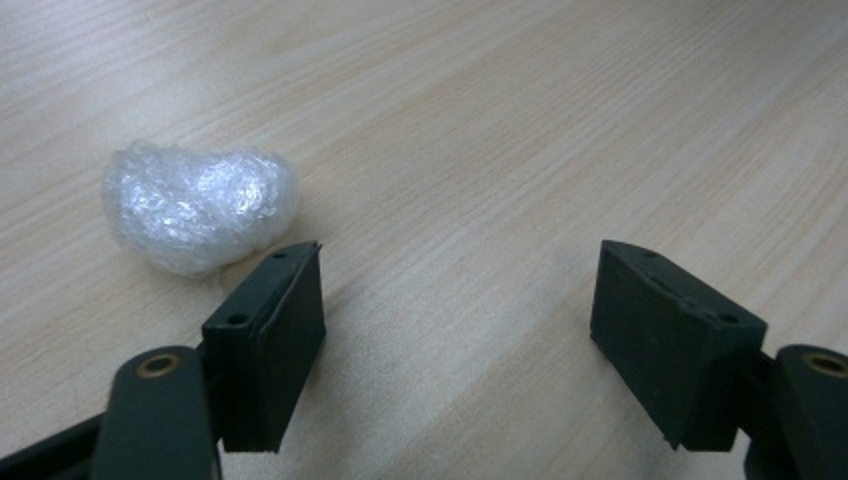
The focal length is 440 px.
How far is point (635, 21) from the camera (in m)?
0.173
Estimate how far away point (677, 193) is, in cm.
13.0
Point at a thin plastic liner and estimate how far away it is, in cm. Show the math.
Position in the image: (201, 209)
Opposite edges: (105, 204), (293, 218)
Apparent size = sqrt((293 - 105)**2 + (218 - 204)**2) = 189 px
Real size ~ 4.4 cm
Depth = focal length * real size / apparent size = 440 * 4.4 / 189 = 10.2 cm
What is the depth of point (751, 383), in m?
0.062
